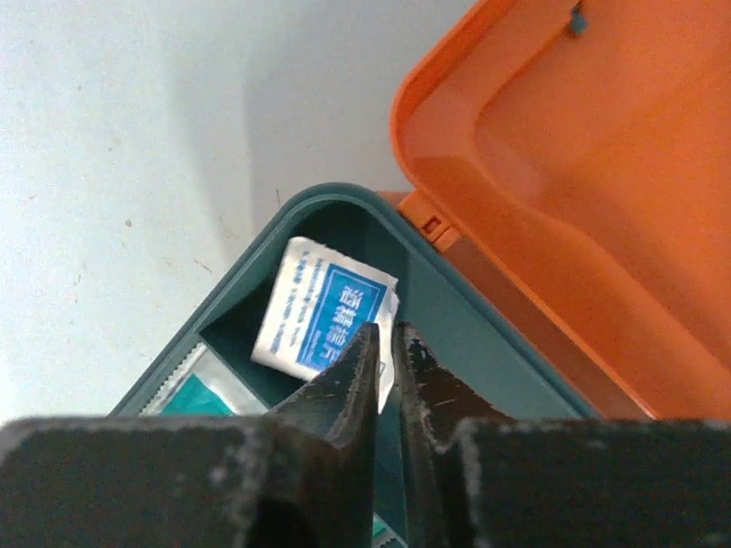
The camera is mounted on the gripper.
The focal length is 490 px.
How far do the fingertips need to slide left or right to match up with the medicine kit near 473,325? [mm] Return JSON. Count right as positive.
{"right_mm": 26}
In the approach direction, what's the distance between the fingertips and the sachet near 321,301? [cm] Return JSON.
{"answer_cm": 1.3}
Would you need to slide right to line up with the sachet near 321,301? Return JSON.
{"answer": false}
